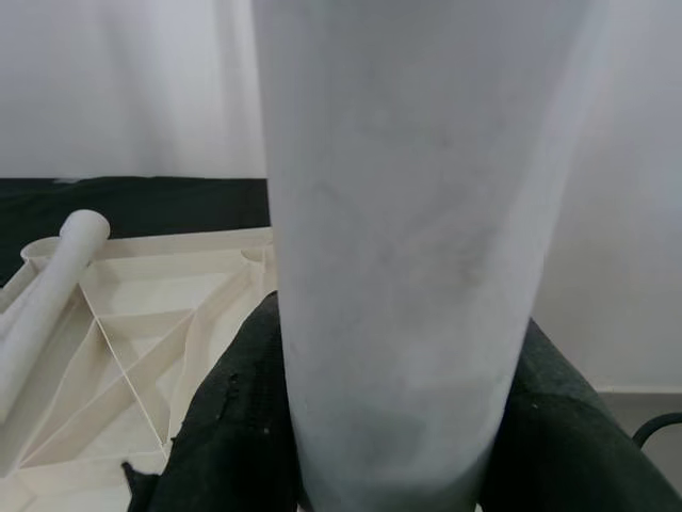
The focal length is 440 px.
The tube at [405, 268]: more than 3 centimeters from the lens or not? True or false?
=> True
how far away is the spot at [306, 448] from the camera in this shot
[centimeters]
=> 6.3
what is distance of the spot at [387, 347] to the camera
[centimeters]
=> 5.4
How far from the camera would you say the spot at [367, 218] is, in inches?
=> 2.3
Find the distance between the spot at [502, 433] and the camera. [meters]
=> 0.061
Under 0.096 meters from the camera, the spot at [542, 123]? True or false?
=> True
